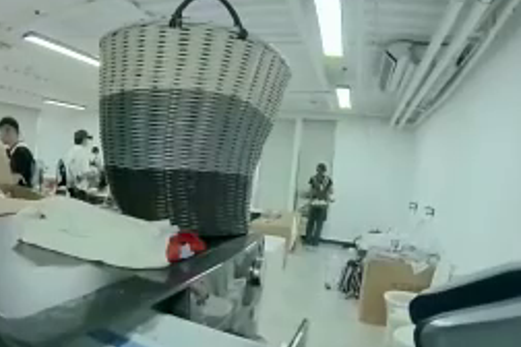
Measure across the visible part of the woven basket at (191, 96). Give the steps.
Actual size ≈ 36.2 cm
Opposite edges: (102, 84), (268, 130)
Size in pixels = sqrt((268 - 102)^2 + (130 - 84)^2) = 172 px
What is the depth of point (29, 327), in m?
0.215
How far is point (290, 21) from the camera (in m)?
2.935
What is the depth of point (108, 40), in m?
0.555
